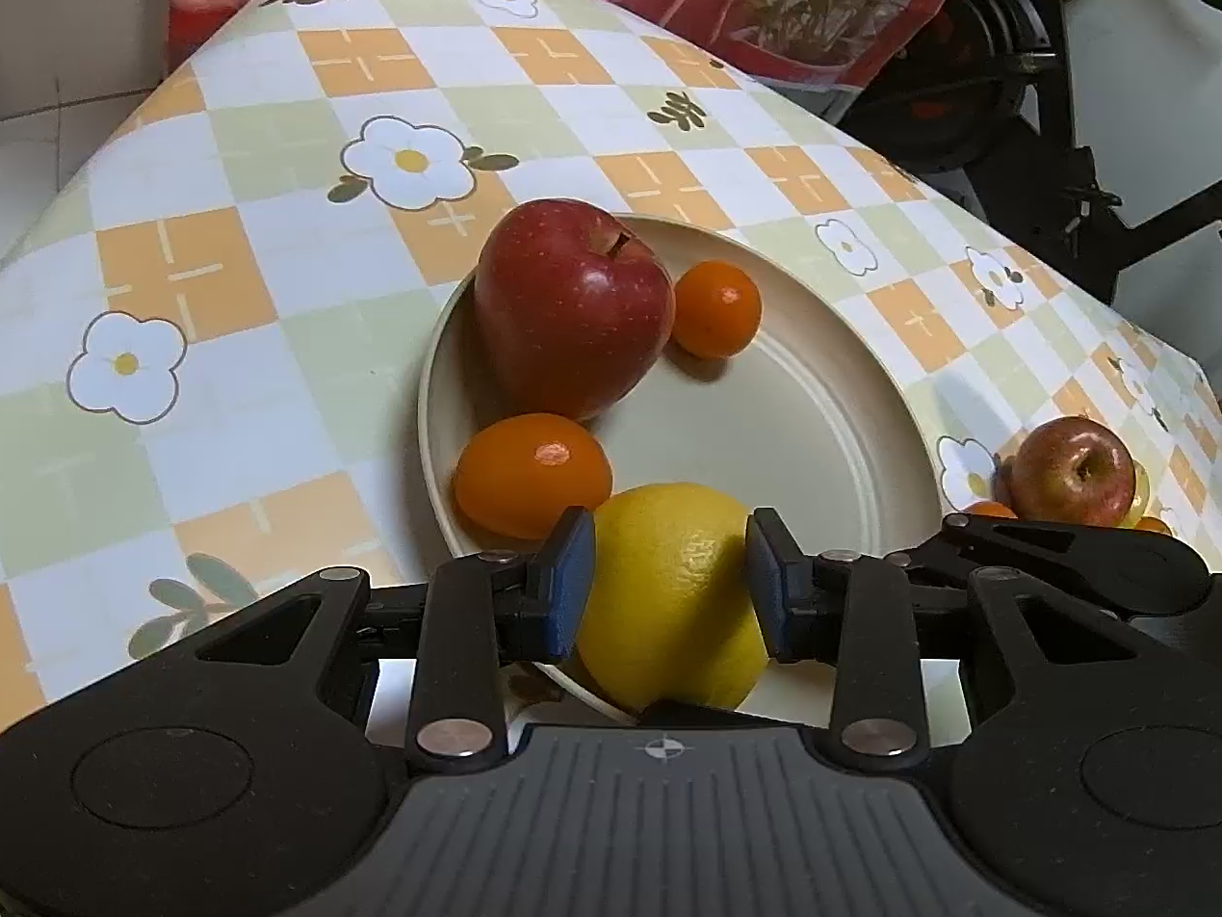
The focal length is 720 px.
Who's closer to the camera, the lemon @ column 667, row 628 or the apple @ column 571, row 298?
lemon
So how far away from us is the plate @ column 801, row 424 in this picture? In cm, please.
29
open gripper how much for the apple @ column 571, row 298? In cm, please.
6
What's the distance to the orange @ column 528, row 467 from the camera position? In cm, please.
18
